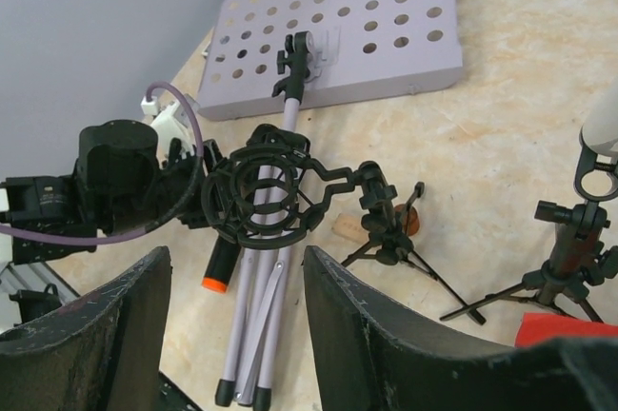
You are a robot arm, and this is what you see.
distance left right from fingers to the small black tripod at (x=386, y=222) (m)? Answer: Right by 0.122 m
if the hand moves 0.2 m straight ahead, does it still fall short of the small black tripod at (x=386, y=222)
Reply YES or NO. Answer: NO
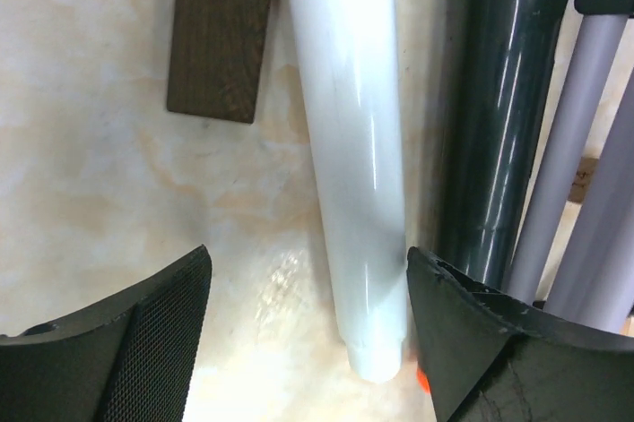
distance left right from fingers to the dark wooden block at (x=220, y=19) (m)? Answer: Left by 0.029 m
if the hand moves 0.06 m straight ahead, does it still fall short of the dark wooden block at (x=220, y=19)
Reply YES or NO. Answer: NO
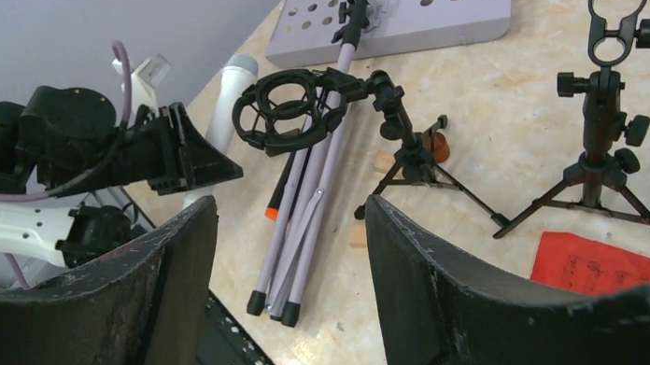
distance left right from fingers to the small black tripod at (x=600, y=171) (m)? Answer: Right by 0.244 m
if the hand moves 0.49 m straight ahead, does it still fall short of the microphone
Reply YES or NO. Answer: NO
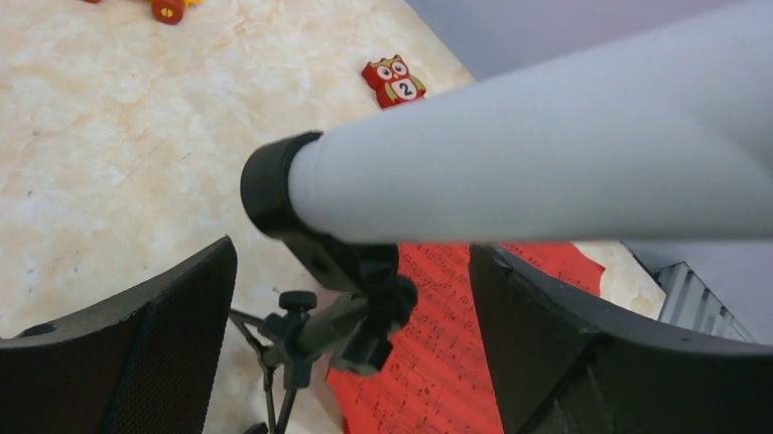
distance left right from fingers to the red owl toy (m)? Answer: Right by 0.047 m
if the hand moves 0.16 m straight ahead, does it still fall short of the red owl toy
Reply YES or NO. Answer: YES
